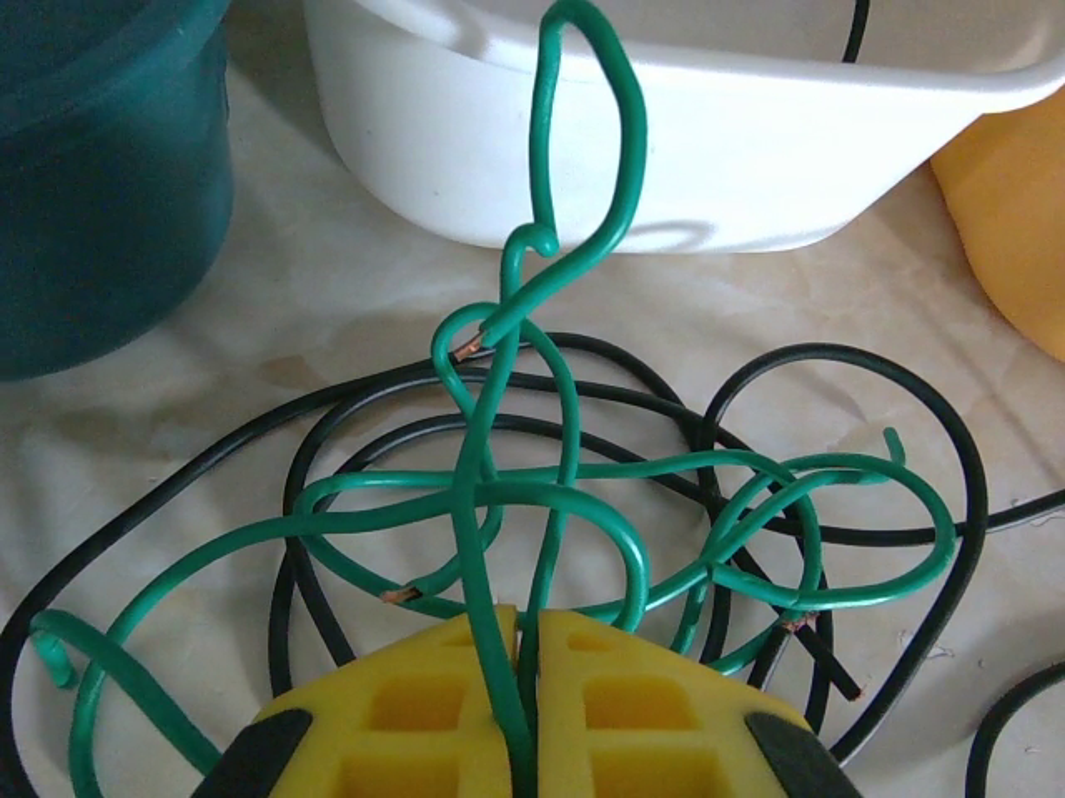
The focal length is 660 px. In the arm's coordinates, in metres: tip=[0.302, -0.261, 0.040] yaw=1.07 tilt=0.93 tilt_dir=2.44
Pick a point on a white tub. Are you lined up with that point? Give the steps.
White tub: at (777, 140)
Spot straight below the gripper: (488, 658)
Gap right in the picture ≈ 0.038 m
Gap up in the picture ≈ 0.082 m
Picture right, in the arm's axes = (cos(yaw), sin(yaw)) = (cos(1.07), sin(1.07)) = (0.480, 0.877)
Picture up, in the arm's axes = (-sin(yaw), cos(yaw)) = (-0.877, 0.480)
Move = gap right × picture right + gap up × picture up = 0.038 × (0.480, 0.877) + 0.082 × (-0.877, 0.480) = (-0.054, 0.073) m
New position = tip + move = (0.302, -0.261) + (-0.054, 0.073) = (0.248, -0.188) m
Distance to move = √((-0.054)² + 0.073²) = 0.091 m
Lined up (within 0.02 m)? 0.091 ≥ 0.02, so no
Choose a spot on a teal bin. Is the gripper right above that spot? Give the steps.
Teal bin: at (117, 178)
Spot straight below the gripper: (488, 658)
Gap right in the picture ≈ -0.062 m
Gap up in the picture ≈ 0.054 m
Picture right, in the arm's axes = (cos(yaw), sin(yaw)) = (cos(1.07), sin(1.07)) = (0.480, 0.877)
Picture up, in the arm's axes = (-sin(yaw), cos(yaw)) = (-0.877, 0.480)
Move = gap right × picture right + gap up × picture up = -0.062 × (0.480, 0.877) + 0.054 × (-0.877, 0.480) = (-0.077, -0.028) m
New position = tip + move = (0.302, -0.261) + (-0.077, -0.028) = (0.225, -0.289) m
Distance to move = √((-0.077)² + (-0.028)²) = 0.082 m
Lined up (within 0.02 m)? 0.082 ≥ 0.02, so no
